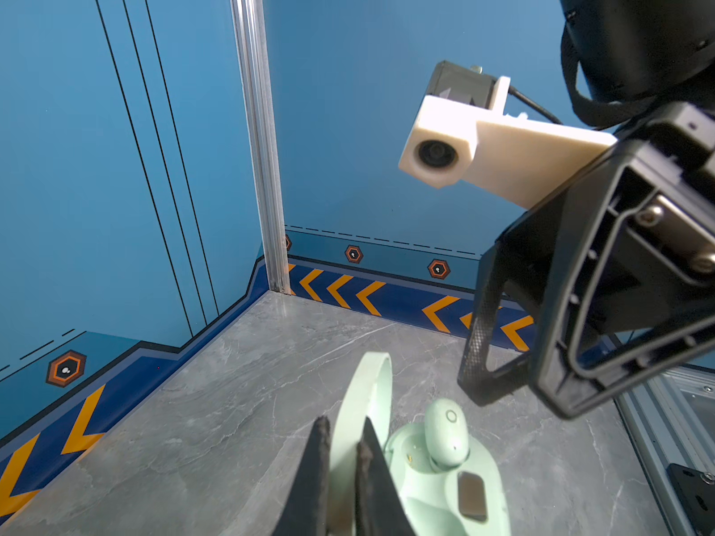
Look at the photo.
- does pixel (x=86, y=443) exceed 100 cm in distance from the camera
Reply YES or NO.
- NO
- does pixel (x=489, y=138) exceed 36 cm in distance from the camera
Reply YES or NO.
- NO
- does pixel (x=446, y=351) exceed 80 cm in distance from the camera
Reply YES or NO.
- NO
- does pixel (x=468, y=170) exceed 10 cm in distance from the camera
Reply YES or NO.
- YES
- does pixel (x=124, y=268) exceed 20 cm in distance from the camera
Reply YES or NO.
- YES
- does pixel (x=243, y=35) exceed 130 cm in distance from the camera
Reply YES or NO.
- NO
